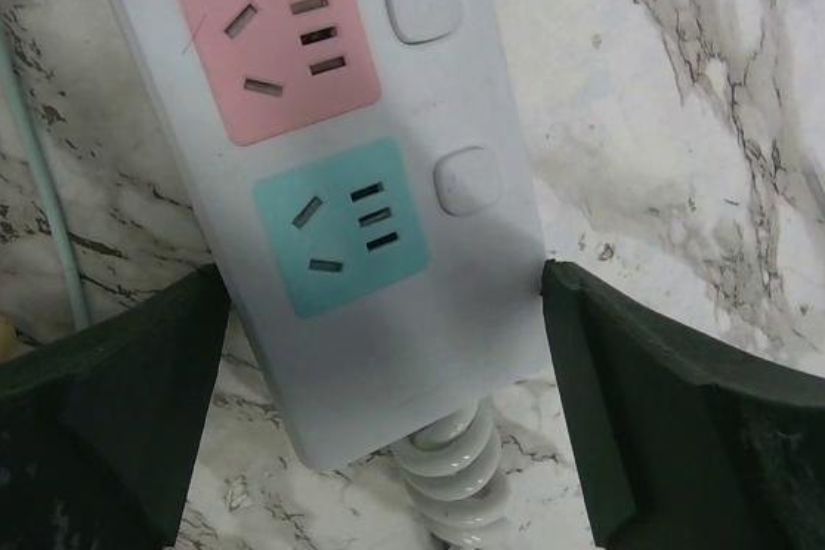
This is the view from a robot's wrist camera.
how wide the teal outlet is (centimeters)?
About 3.3 centimeters across.
In three-dimensional space, how far apart are the socket at (283, 48) and the teal outlet at (339, 216) (centimeters)?
The distance is about 3.7 centimeters.
